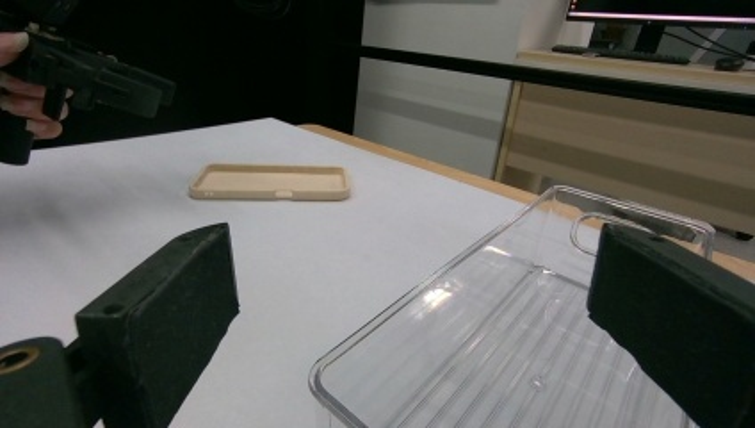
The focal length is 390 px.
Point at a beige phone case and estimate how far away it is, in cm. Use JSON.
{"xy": [298, 182], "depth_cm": 45.5}
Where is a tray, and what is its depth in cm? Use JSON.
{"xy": [487, 352], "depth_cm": 23.1}
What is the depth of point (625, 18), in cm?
143.0
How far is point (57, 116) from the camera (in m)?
0.295
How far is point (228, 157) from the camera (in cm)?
51.6
